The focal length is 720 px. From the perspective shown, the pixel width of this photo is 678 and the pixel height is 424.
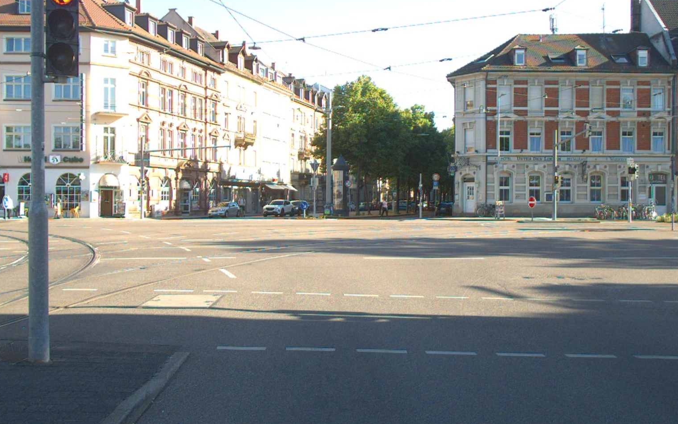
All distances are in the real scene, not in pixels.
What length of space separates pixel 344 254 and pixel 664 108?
49373mm

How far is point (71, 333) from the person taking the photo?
7400mm

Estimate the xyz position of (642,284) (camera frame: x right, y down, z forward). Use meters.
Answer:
(5.27, 1.21, 12.54)

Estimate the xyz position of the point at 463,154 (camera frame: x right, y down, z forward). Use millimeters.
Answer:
(10212, -4520, 59091)

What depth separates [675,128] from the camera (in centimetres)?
5816

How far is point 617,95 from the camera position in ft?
191

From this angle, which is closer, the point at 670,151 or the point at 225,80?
the point at 670,151

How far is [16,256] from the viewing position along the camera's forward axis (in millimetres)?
16654

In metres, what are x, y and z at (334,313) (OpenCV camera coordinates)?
(-0.06, 1.21, 9.05)

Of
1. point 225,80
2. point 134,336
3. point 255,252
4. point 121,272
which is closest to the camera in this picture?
point 134,336

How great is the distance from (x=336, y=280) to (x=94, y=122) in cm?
4919

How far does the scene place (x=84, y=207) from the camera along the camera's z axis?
57.1 metres

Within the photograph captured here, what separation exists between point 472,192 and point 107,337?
5355 centimetres

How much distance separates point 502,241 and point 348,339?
51.6 feet

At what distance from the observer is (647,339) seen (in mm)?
7927

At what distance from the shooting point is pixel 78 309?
8.92 metres

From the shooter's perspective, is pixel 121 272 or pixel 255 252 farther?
pixel 255 252

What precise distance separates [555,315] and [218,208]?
189 feet

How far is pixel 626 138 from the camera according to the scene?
6367cm

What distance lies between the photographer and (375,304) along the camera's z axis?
9836 millimetres

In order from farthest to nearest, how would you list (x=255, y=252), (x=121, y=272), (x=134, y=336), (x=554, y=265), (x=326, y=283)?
1. (x=255, y=252)
2. (x=554, y=265)
3. (x=121, y=272)
4. (x=326, y=283)
5. (x=134, y=336)

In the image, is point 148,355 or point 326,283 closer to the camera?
point 148,355

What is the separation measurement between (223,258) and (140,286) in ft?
16.0
